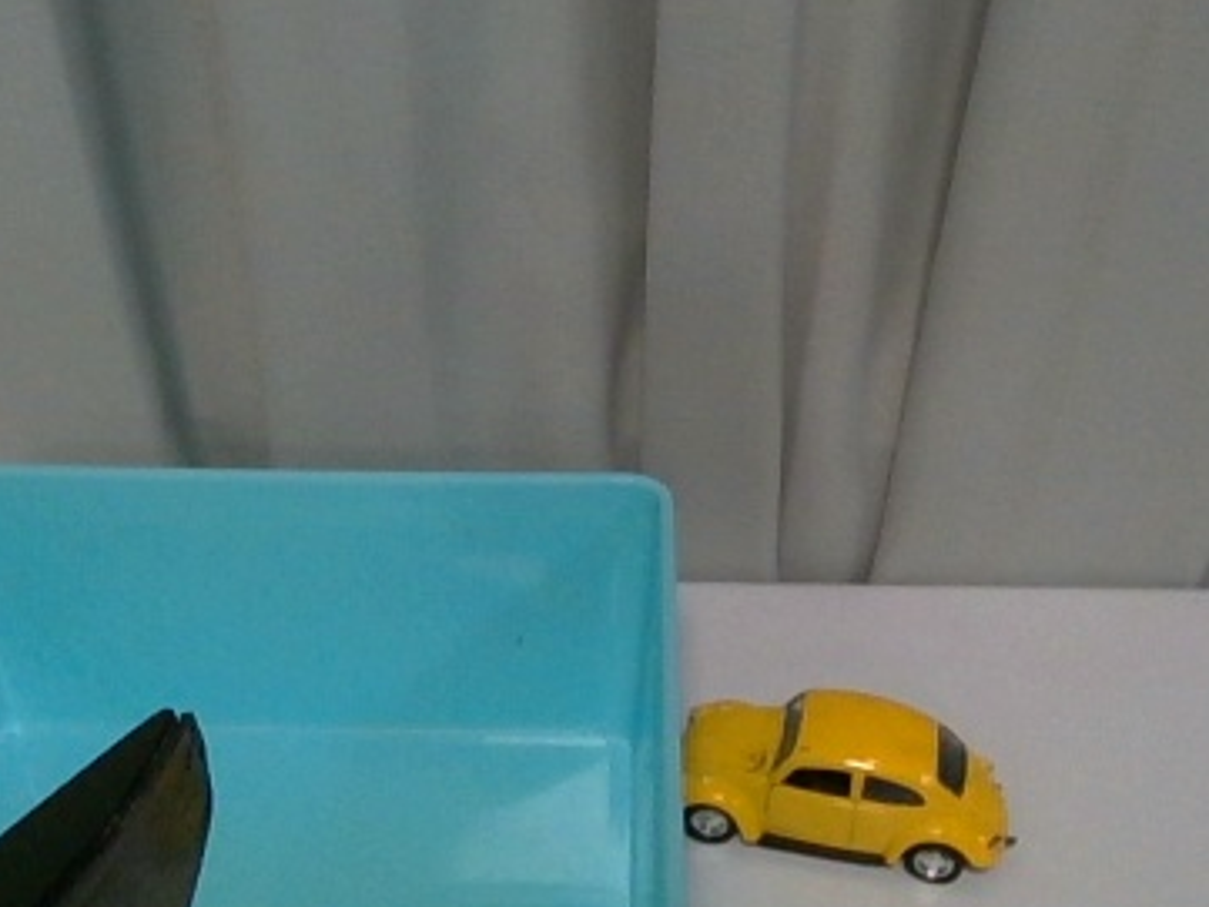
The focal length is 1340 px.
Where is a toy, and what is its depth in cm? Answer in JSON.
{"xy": [855, 774], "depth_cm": 39.7}
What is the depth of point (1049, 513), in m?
0.518
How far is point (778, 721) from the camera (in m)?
0.424
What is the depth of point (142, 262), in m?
0.465
